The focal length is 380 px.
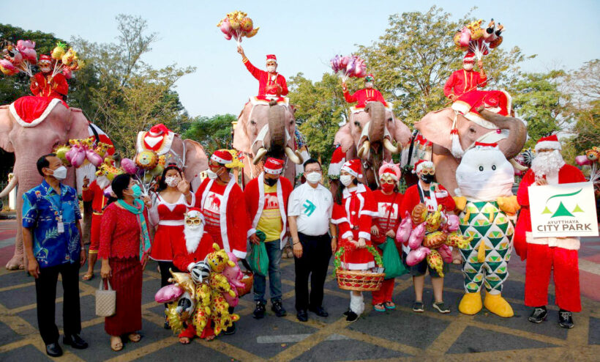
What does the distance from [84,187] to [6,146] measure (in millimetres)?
1293

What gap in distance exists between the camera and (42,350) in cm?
355

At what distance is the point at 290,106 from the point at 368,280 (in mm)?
4280

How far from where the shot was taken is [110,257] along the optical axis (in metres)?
3.51

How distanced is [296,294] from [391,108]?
4182 millimetres

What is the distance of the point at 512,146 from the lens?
5.28m

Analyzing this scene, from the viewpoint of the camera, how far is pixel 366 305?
4750 millimetres

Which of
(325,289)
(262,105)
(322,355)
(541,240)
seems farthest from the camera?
(262,105)

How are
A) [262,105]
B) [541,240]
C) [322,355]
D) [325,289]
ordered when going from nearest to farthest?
1. [322,355]
2. [541,240]
3. [325,289]
4. [262,105]

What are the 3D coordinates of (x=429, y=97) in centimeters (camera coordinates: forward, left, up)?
(1719, -590, 381)

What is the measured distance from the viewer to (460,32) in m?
7.68

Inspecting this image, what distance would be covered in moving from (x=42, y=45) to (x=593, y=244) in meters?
28.6

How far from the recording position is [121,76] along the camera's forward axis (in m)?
25.1

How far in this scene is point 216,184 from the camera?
165 inches

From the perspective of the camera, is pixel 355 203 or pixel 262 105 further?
pixel 262 105

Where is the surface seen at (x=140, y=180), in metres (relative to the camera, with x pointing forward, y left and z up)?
(4.14, 1.75, 0.00)

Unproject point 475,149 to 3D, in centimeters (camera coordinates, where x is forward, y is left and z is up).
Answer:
(453, -211, 38)

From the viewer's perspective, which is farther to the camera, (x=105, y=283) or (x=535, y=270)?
(x=535, y=270)

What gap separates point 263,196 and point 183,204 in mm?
889

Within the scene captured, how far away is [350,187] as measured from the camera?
447cm

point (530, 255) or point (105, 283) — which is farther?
point (530, 255)

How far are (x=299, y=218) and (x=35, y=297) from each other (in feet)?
12.4

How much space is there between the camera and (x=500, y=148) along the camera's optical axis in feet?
17.7
